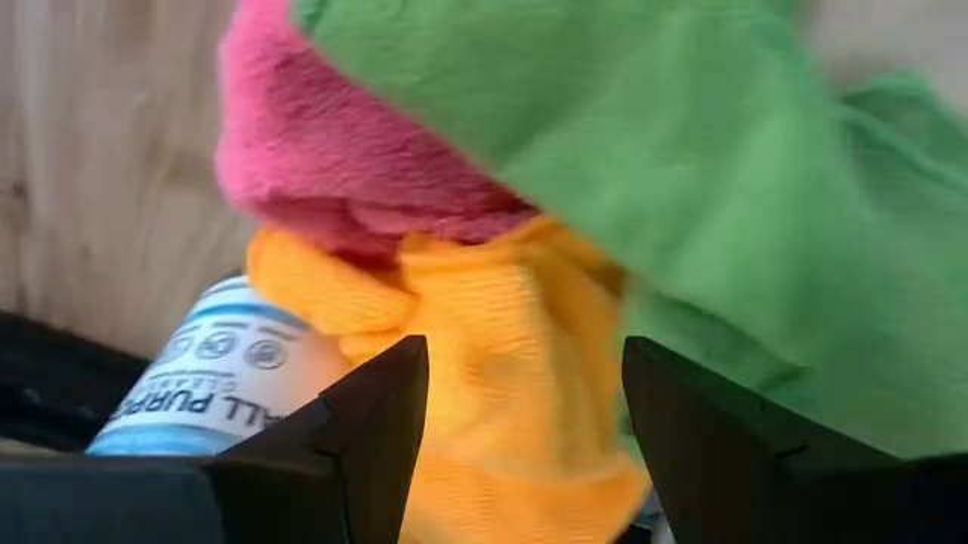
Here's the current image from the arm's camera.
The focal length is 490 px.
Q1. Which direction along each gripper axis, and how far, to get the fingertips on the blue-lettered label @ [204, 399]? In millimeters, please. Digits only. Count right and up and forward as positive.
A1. [-92, -27, 24]

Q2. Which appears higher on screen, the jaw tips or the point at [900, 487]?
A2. the jaw tips

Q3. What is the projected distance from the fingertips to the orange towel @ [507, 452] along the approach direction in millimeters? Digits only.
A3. 15

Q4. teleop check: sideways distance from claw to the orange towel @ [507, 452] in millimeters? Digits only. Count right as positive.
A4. -5

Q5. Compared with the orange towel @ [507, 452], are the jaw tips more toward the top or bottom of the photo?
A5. top

